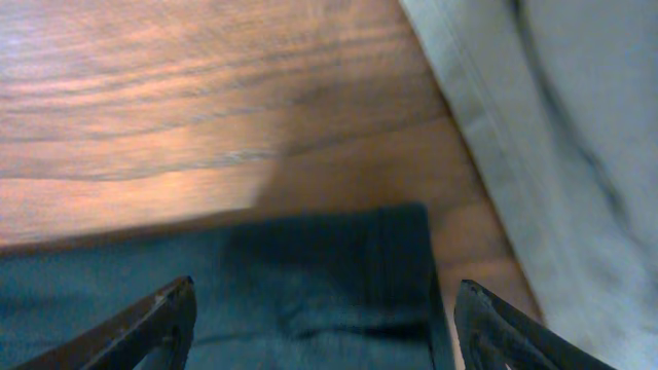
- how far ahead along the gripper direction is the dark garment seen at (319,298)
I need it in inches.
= 0.7
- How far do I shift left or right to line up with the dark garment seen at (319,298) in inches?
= left by 0.1
